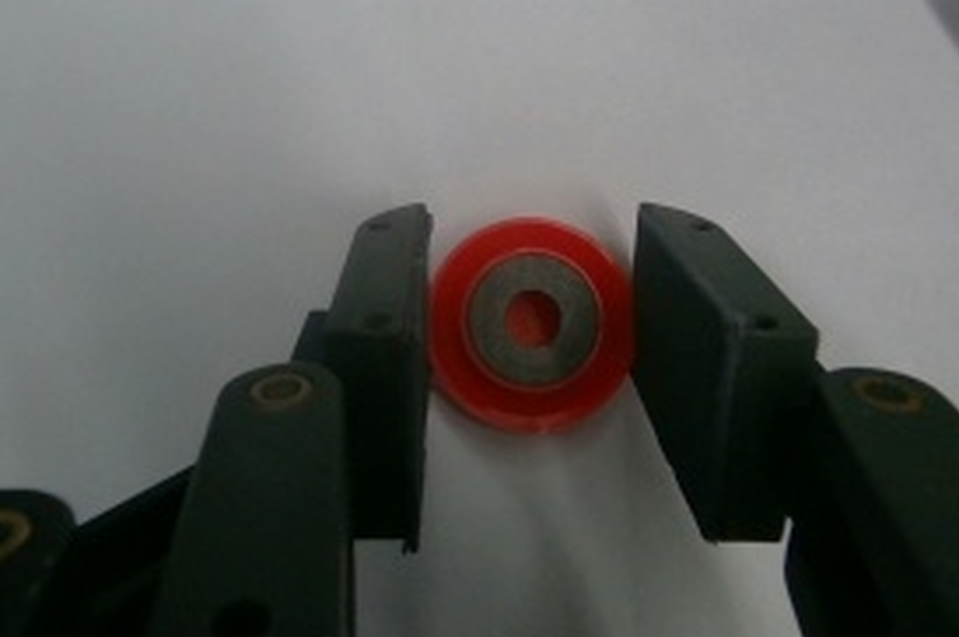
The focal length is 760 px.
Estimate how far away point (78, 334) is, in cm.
11.5
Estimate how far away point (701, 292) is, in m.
0.07
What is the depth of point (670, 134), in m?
0.12
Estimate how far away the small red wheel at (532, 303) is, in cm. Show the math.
Actual span: about 2.5 cm
Edge pixels: (532, 218), (532, 432)
Span in pixels = 432 - 218 = 214 px
Depth = focal length * actual span / span in pixels = 760 * 2.5 / 214 = 8.9 cm
